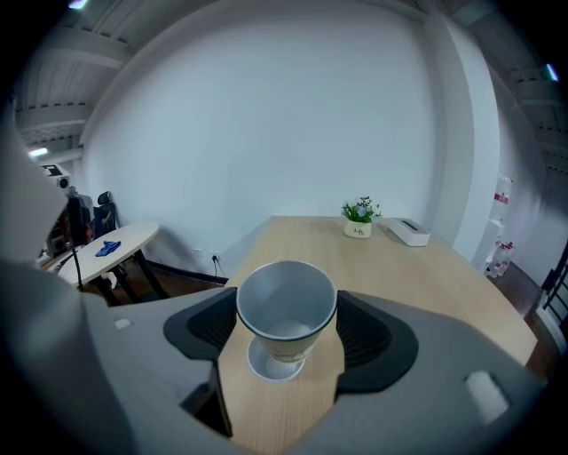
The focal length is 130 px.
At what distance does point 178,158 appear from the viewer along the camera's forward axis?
79.2cm

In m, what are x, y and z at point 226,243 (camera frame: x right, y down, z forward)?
(-0.462, 0.134, 1.015)

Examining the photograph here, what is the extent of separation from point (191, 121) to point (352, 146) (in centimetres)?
107.0

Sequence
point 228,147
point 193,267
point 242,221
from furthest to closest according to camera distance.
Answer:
point 193,267 → point 242,221 → point 228,147

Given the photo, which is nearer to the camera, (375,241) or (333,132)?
(375,241)

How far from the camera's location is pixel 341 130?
2.020 ft

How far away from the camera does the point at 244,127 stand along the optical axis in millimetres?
676

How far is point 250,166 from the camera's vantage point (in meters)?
0.766

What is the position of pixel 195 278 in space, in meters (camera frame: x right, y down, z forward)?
(-1.002, 0.589, 1.294)

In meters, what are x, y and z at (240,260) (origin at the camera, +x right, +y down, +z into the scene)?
(-0.365, 0.288, 1.069)

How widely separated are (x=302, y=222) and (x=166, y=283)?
1724 millimetres

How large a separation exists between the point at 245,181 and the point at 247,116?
39.9cm

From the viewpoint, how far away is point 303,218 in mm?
822

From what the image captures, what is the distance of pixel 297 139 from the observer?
673 millimetres

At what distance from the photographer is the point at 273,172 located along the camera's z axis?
76.4 centimetres

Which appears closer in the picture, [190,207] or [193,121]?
[193,121]

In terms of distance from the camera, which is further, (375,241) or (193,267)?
(193,267)

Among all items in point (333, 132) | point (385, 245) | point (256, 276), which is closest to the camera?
point (256, 276)

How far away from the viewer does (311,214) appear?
32.74 inches

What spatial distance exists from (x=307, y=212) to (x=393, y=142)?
686mm

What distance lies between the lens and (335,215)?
811 millimetres

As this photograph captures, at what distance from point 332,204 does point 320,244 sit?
0.357m

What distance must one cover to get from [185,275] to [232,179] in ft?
4.280
